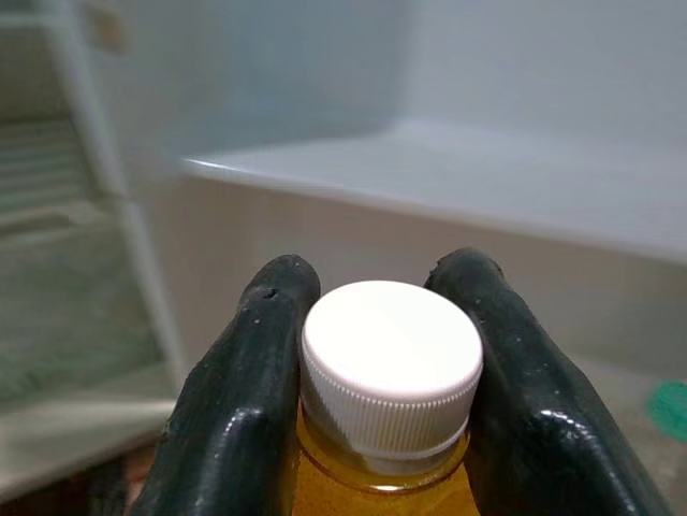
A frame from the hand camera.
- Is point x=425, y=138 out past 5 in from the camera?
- Yep
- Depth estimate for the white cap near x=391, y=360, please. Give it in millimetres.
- 63 mm
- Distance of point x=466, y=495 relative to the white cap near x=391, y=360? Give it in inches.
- 1.1 in
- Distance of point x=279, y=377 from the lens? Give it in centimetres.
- 6.1 cm
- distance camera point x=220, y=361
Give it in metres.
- 0.063 m
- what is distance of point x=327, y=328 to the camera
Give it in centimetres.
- 6.9 cm
